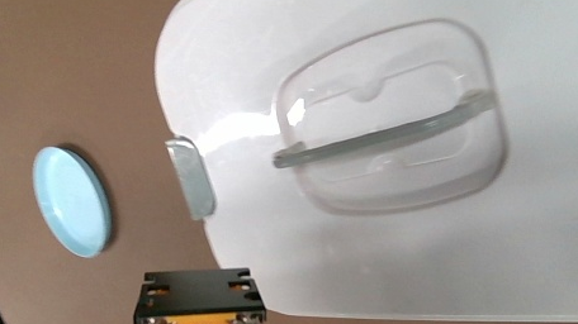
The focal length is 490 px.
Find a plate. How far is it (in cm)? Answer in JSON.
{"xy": [70, 195], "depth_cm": 79.2}
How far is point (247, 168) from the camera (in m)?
0.338
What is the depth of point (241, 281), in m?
0.147
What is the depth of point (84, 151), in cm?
73.0
